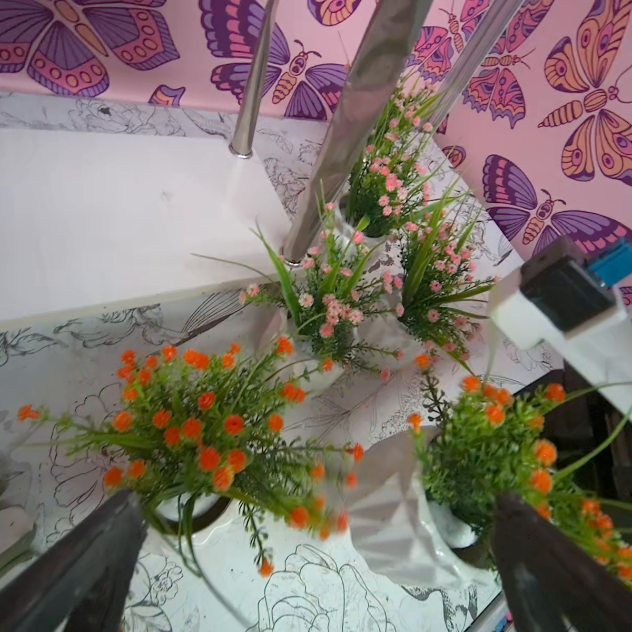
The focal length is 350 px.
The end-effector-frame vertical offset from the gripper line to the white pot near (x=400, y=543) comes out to 125 millimetres down.
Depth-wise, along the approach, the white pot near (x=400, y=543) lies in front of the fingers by 68 millimetres.
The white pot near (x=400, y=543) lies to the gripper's right.
